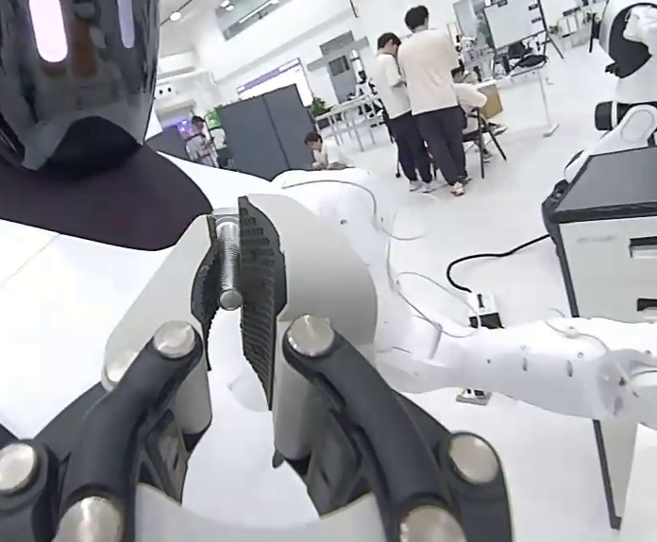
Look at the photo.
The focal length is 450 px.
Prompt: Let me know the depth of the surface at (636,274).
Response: 87.0 centimeters from the camera.

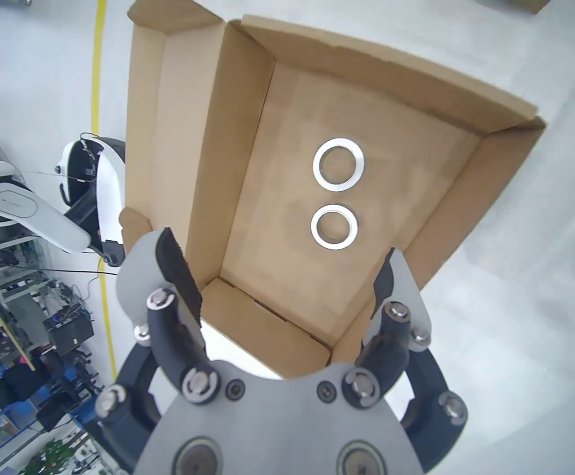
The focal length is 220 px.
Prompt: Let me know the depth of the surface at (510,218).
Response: 17.1 centimeters from the camera.

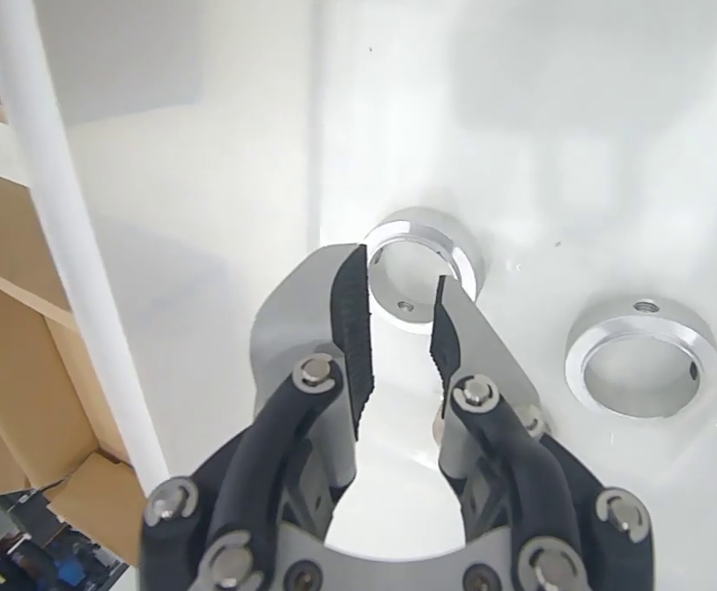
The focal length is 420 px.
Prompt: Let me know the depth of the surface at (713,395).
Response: 12.8 centimeters from the camera.

